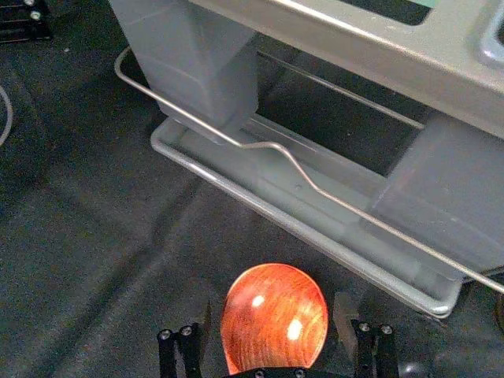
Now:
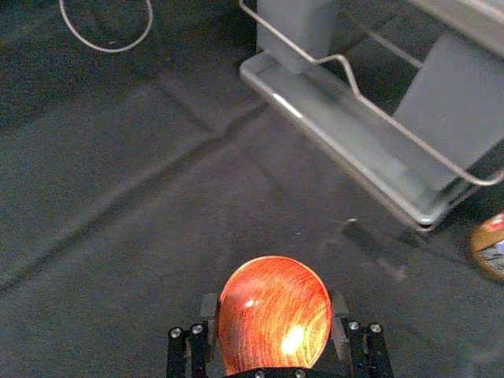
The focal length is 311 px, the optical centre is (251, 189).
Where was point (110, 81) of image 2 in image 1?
out of view
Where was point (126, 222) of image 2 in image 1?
out of view
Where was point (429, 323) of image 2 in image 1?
out of view
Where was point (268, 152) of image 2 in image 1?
[215, 253]
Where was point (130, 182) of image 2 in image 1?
[36, 357]
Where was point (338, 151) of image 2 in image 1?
[305, 231]
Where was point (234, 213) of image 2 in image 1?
hidden
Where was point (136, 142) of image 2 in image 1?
[35, 289]
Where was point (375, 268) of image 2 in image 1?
out of view
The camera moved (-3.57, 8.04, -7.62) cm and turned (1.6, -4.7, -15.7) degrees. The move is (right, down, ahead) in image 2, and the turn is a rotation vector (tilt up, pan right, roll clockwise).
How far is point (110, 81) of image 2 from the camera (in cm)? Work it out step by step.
In image 1: out of view, so can't triangulate
Depth by eye: about 33.8 cm
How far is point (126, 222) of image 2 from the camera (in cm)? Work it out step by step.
In image 1: out of view, so can't triangulate
Depth by eye: about 26.4 cm
